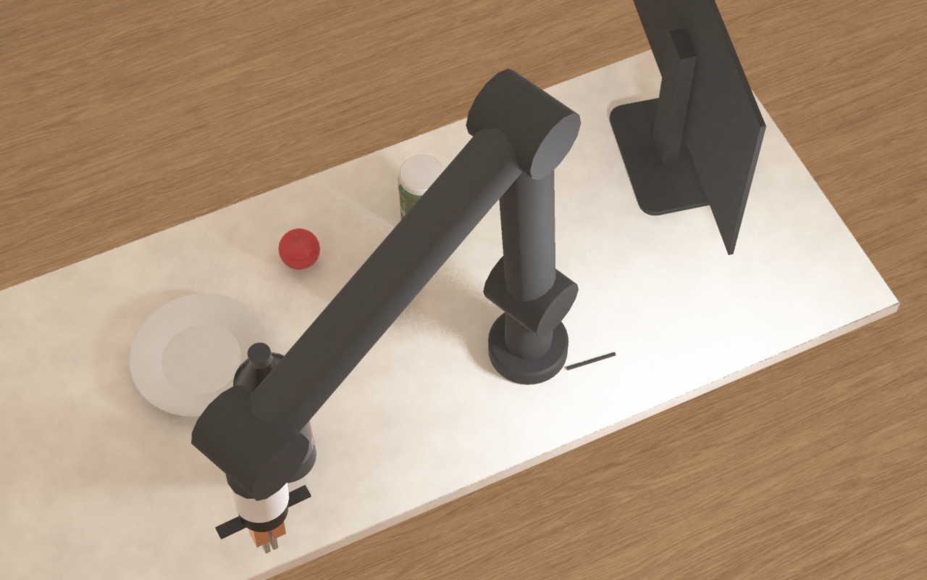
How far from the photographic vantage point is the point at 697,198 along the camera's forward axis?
8.032 ft

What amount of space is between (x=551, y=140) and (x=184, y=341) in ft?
2.662

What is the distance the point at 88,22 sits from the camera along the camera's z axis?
3.898 metres

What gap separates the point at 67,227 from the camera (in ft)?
11.751

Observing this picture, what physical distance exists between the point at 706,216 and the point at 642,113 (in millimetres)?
217

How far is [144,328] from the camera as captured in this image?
2328mm

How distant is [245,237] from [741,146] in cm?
79.5

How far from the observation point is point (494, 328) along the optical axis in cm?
230.3

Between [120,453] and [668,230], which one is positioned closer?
[120,453]

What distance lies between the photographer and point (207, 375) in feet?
7.557

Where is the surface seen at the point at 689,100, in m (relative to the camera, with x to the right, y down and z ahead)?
(0.342, -0.286, 2.338)

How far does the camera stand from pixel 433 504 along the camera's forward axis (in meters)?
2.214

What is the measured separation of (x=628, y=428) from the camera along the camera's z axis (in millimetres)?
3300

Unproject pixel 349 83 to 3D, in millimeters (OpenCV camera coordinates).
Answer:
(-279, -505, 3787)

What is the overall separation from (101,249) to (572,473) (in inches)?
47.23

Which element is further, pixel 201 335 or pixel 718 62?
pixel 201 335
